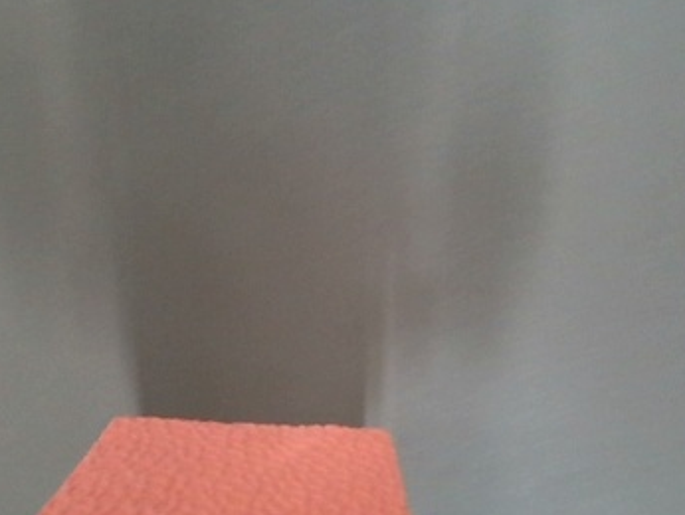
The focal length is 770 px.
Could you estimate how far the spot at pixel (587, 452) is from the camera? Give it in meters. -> It's roughly 0.202 m from the lens.
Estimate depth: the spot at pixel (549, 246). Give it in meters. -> 0.195 m.
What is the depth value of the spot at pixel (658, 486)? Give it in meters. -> Its depth is about 0.202 m.
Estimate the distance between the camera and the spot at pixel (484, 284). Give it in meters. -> Maybe 0.197 m.
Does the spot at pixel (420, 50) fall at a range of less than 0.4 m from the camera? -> yep
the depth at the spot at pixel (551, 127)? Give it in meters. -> The camera is 0.191 m from the spot at pixel (551, 127).
